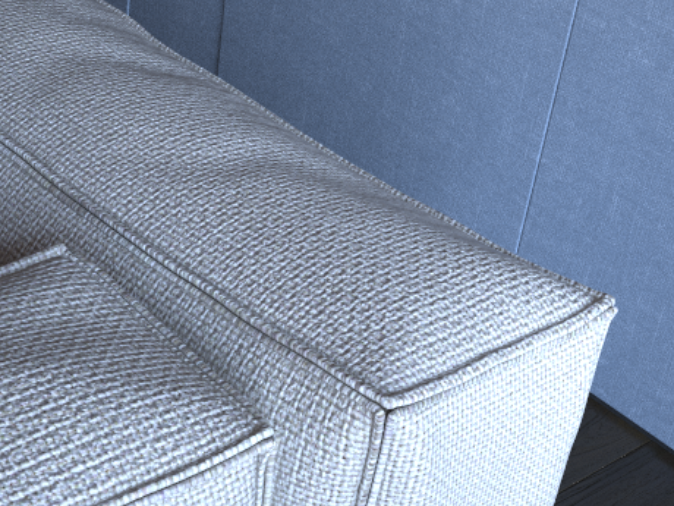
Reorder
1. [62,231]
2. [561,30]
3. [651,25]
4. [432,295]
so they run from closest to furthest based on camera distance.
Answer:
1. [432,295]
2. [62,231]
3. [651,25]
4. [561,30]

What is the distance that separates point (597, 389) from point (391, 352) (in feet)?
3.83

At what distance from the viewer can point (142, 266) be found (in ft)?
3.31

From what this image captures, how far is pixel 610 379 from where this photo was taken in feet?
6.45

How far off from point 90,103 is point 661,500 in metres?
1.07

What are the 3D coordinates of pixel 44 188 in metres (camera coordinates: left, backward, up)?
(0.24, -1.10, 0.05)

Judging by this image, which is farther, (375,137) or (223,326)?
(375,137)

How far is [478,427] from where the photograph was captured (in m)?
0.93

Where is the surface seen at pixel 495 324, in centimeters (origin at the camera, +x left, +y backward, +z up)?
(-12, -94, -5)

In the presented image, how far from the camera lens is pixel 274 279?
3.15ft

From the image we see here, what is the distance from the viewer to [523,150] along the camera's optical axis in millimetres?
1987

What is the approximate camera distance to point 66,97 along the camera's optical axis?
3.83 ft

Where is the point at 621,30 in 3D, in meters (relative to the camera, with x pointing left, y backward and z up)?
(-0.40, -1.79, 0.31)

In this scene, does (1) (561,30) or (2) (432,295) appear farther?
(1) (561,30)

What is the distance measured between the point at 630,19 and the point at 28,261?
1089mm

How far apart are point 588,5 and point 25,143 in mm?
967

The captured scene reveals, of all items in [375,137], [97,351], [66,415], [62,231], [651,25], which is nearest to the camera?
[66,415]

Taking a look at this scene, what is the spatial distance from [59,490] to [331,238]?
0.32 m

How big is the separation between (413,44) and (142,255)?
46.8 inches

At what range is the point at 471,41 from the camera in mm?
2016

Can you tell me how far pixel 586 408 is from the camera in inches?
78.5

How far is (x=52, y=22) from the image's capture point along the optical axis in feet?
4.23

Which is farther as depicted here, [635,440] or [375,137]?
[375,137]
